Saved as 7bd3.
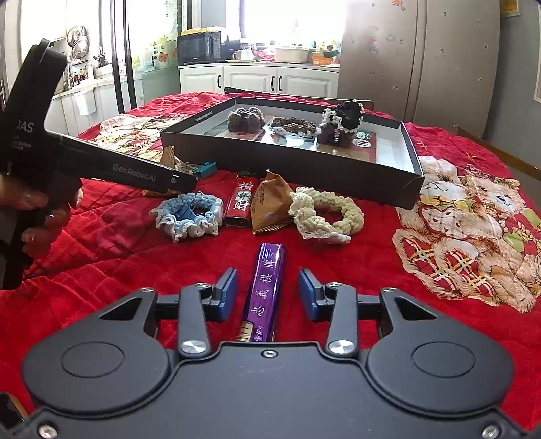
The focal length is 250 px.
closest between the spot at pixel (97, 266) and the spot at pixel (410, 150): the spot at pixel (97, 266)
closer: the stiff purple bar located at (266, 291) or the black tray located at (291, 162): the stiff purple bar
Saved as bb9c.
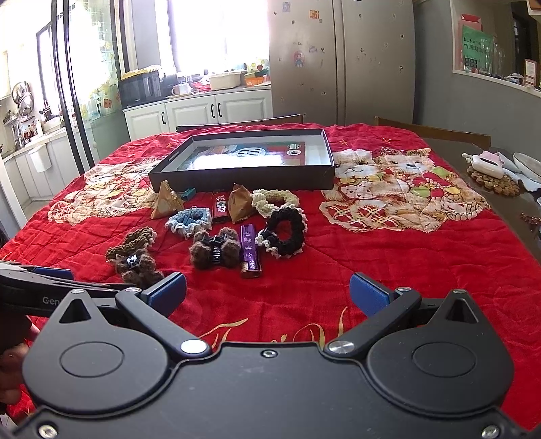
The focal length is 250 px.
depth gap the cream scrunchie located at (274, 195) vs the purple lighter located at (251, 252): 88 millimeters
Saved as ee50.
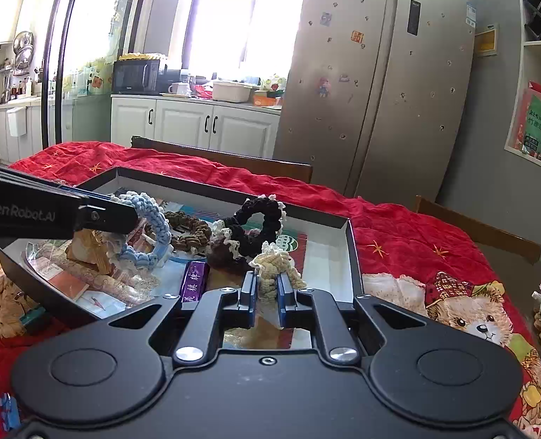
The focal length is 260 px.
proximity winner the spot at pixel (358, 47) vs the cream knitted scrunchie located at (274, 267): the cream knitted scrunchie located at (274, 267)
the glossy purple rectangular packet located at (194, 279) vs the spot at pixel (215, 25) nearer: the glossy purple rectangular packet located at (194, 279)
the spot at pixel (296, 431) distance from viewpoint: 34 millimeters
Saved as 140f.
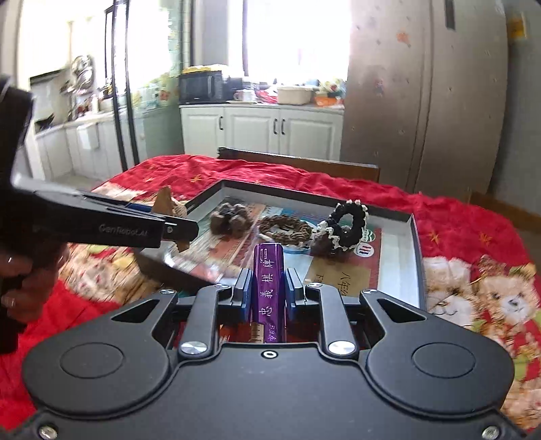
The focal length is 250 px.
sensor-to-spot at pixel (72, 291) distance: 238 millimeters
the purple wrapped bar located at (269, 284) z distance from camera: 123 millimeters
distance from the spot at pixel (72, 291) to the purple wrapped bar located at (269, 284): 284 millimeters
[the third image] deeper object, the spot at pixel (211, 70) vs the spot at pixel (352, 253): the spot at pixel (211, 70)
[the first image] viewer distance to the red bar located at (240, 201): 228 millimeters
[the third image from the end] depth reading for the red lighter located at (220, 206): 356 millimeters
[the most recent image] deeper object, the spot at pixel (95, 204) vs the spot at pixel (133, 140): the spot at pixel (133, 140)
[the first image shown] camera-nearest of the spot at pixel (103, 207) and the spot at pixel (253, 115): the spot at pixel (103, 207)
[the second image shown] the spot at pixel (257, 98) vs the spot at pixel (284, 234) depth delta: 1450 millimeters
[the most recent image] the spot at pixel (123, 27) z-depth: 1215 millimeters
